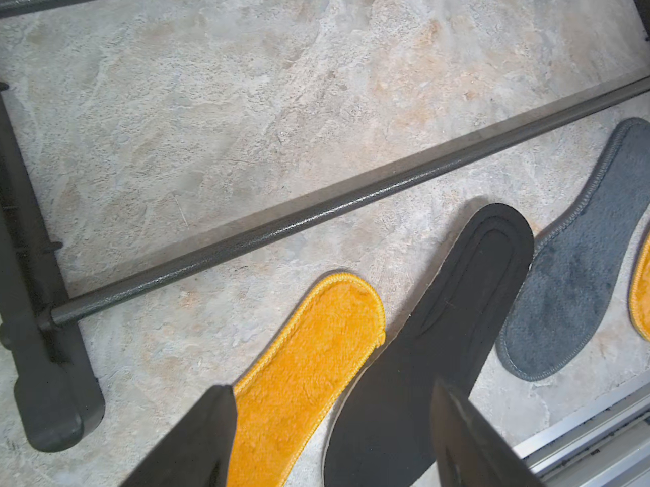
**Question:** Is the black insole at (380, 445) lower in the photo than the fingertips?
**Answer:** Yes.

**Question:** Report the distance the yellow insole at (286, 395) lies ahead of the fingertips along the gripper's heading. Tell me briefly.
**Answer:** 0.084 m more.

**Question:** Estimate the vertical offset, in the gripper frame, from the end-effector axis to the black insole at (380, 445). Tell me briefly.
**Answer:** The gripper should go 0.155 m down.

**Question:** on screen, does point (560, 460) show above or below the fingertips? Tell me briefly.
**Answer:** In the image, point (560, 460) is below the fingertips.

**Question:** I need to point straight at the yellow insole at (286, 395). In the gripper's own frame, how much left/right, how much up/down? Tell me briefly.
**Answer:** Go 0.032 m left and 0.118 m down.

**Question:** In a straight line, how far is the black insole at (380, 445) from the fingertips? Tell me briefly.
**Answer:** About 0.175 m straight-line.

